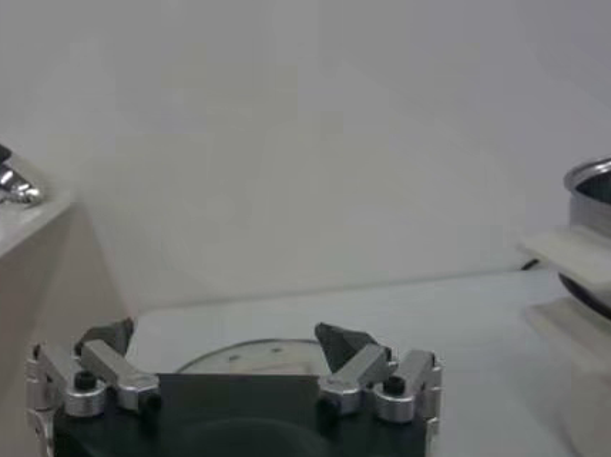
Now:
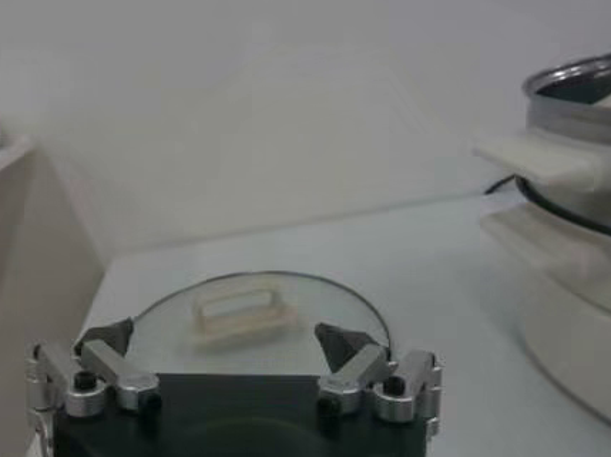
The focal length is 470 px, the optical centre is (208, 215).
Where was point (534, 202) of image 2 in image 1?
[580, 300]
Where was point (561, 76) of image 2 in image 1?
[603, 169]
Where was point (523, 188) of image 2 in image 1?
[568, 285]
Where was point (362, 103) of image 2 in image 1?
[397, 175]
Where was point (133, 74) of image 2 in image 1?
[174, 138]
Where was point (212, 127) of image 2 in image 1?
[248, 191]
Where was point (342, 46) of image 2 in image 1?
[378, 120]
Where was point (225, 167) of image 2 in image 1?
[259, 230]
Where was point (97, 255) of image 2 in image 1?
[127, 309]
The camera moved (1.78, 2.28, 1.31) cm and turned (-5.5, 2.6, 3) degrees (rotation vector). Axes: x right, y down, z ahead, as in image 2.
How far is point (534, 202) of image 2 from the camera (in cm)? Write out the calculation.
In image 1: (580, 300)
Lens distortion: small
Corrected for the turn = (580, 300) rotated by (5.5, -2.6, -3) degrees = (545, 234)
Parallax in y = 234 − 202 = 32 px
Pixels from centre = 234 − 215 = 19 px
Depth = (focal length × move down − pixels from centre × move ahead) ÷ parallax = (470 × 2.28 − 19 × 1.31) ÷ 32 = (1071.6 − 24.89) ÷ 32 = 1046.71 ÷ 32 = 32.7 cm
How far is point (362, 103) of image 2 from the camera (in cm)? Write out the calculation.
In image 1: (397, 175)
Lens distortion: small
Corrected for the turn = (397, 175) rotated by (5.5, -2.6, -3) degrees = (372, 121)
Parallax in y = 121 − 103 = 18 px
Pixels from centre = 121 − 215 = -94 px
Depth = (focal length × move down − pixels from centre × move ahead) ÷ parallax = (470 × 2.28 − (-94) × 1.31) ÷ 18 = (1071.6 − (-123.14)) ÷ 18 = 1194.74 ÷ 18 = 66.4 cm
